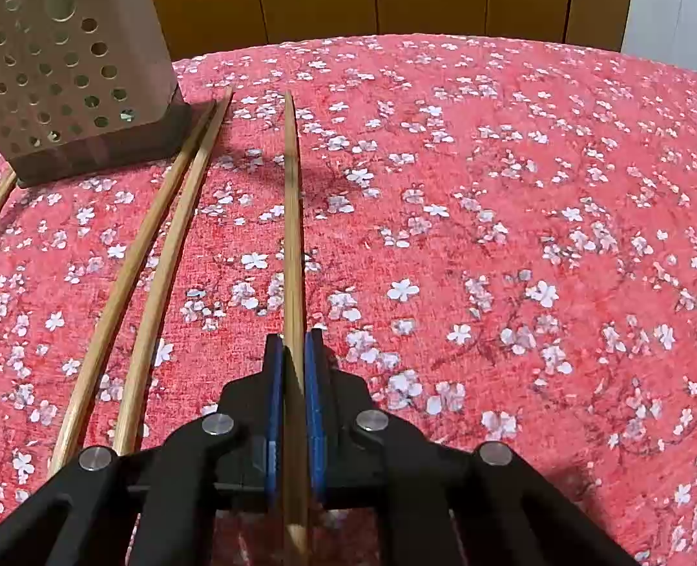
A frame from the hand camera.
Prompt: How far into the scene is the point at column 254, row 317, counting from the camera in centimeters? Round it.
Response: 14 cm.

Prompt: What distance is the point at column 277, row 62 from the camera at in centimeters? Round it.
Response: 27 cm.

Prompt: Which is nearest the camera out of the point at column 450, row 219 and the point at column 257, row 367?
Response: The point at column 257, row 367.

Prompt: What's the camera's distance to the point at column 303, row 23 in centimeters? Round it.
Response: 112 cm.

Prompt: how far between the point at column 303, row 23 and the point at column 241, row 91
Answer in centimeters. Round it.
Response: 115 cm.

